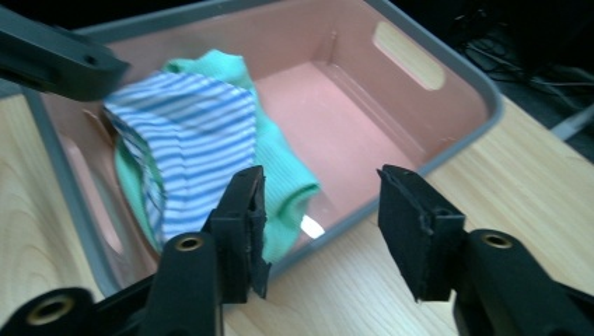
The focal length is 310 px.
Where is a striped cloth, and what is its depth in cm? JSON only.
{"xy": [182, 115], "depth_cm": 23.2}
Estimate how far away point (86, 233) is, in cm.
12.9
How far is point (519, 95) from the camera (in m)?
1.466
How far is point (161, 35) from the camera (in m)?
0.223
